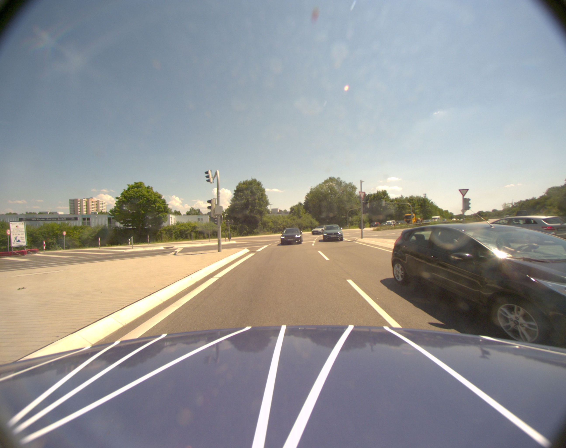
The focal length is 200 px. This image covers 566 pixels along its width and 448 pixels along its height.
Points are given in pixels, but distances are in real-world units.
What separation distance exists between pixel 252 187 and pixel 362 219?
3800 cm

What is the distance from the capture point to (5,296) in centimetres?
549

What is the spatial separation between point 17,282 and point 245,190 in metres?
40.2

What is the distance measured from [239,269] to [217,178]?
272 inches

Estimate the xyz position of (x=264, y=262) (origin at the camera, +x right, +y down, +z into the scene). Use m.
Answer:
(-0.91, 1.68, 9.32)

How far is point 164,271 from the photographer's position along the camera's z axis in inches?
300

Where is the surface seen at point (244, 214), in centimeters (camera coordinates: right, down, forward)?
(-950, -278, 4725)

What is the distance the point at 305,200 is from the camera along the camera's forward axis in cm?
7836

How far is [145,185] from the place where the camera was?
128 feet

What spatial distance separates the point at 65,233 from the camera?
3106 centimetres

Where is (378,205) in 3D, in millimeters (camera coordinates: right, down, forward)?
(33253, -7326, 69853)

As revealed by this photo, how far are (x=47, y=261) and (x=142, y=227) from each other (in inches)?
872

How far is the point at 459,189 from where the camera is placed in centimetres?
1912

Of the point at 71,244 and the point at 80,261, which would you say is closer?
the point at 80,261

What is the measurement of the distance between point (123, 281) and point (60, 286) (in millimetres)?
1882

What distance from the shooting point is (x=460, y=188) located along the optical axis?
19086 millimetres

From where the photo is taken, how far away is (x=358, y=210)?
67637 millimetres

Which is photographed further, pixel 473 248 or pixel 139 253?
pixel 139 253

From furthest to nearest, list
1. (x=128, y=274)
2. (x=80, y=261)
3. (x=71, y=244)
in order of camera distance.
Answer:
(x=71, y=244) → (x=80, y=261) → (x=128, y=274)

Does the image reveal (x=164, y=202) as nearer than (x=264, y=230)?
Yes

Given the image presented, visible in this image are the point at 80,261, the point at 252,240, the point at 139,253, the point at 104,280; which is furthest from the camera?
the point at 252,240

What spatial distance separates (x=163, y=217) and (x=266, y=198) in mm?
22615

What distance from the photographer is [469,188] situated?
61.8ft
